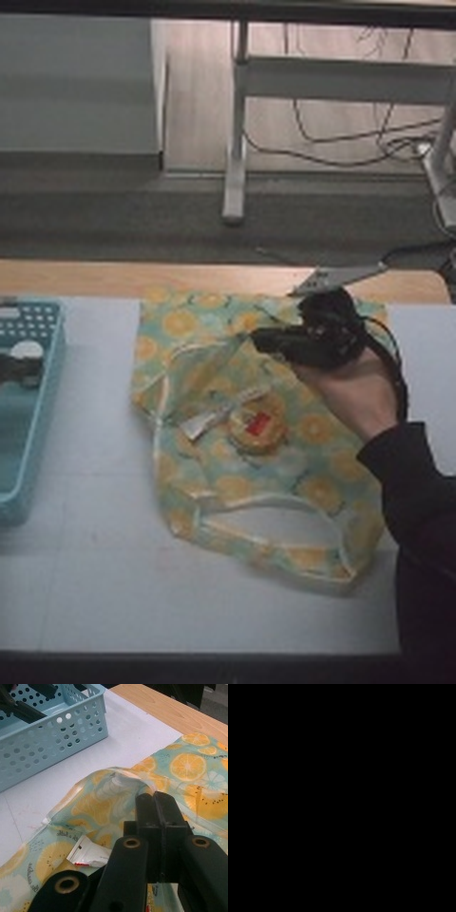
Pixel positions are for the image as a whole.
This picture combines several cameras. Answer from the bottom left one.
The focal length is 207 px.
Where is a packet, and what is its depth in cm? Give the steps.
Position in the image: (87, 854)
Opposite edges: (83, 866), (95, 844)
Size in the image = sqrt((95 - 83)^2 + (866 - 844)^2) = 25 px
Real size: about 2.6 cm
Distance from the camera = focal length * real size / size in the image = 207 * 2.6 / 25 = 21.5 cm
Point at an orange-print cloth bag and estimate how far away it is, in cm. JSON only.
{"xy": [219, 779], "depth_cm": 28.0}
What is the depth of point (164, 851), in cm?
8.0
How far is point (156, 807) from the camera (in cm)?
9.5
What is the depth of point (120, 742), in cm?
36.7
